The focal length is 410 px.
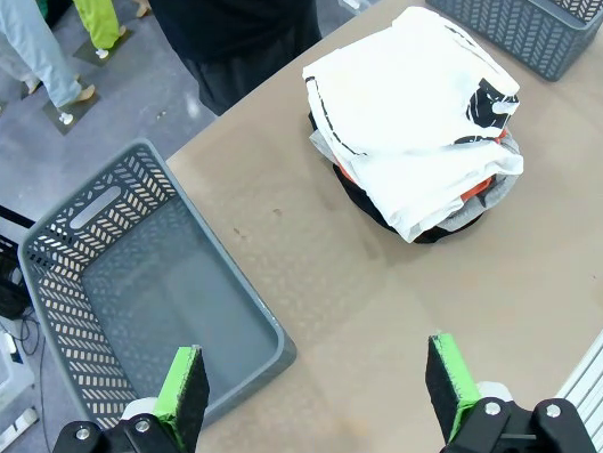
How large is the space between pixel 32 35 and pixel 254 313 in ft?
5.701

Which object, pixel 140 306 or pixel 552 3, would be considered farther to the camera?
pixel 552 3

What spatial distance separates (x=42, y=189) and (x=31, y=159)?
0.271 m

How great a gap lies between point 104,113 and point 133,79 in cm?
23.7

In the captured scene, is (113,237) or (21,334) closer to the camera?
(113,237)

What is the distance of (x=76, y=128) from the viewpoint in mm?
1892

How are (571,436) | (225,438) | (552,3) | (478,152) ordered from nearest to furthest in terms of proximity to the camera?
1. (571,436)
2. (478,152)
3. (225,438)
4. (552,3)

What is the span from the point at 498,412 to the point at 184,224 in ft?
1.656

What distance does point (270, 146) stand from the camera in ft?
1.866

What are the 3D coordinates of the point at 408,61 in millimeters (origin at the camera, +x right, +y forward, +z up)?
(108, 383, 167)

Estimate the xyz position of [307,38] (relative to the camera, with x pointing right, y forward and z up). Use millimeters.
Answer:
(11, 849, 416)

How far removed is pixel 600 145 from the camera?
48.5cm

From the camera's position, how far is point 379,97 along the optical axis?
1.279ft

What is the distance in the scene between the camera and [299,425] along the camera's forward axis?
1.403 feet

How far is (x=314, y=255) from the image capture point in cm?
50.0

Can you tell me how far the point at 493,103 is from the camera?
1.139 feet

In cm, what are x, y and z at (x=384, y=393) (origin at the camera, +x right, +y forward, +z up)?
(9.1, 42.6, -18.5)

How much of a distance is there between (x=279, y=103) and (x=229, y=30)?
0.775ft

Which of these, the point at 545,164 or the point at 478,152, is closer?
the point at 478,152

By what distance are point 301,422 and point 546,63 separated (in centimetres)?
60.1

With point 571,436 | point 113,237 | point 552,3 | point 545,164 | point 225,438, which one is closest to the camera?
point 571,436

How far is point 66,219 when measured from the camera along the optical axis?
45.7 cm

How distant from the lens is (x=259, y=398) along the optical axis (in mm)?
446
